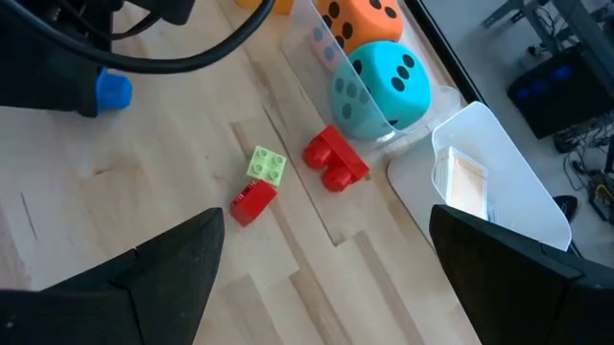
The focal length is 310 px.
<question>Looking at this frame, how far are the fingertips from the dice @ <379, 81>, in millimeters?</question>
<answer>231 mm</answer>
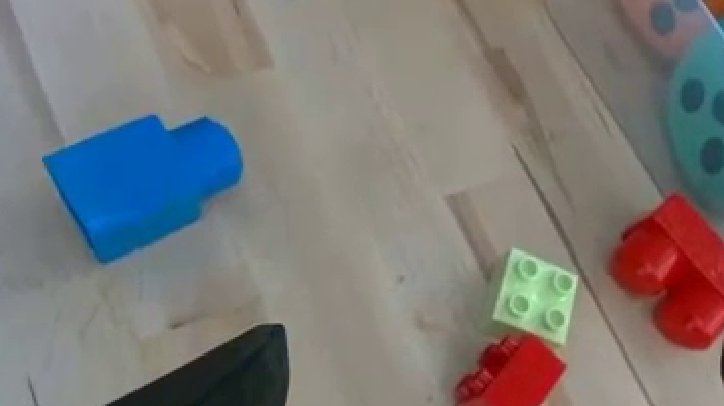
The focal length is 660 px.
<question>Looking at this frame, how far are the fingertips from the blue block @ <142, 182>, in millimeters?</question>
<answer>162 mm</answer>
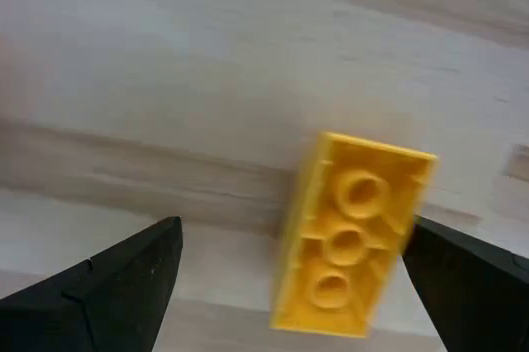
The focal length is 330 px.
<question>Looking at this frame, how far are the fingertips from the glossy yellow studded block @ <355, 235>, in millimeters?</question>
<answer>20 mm</answer>
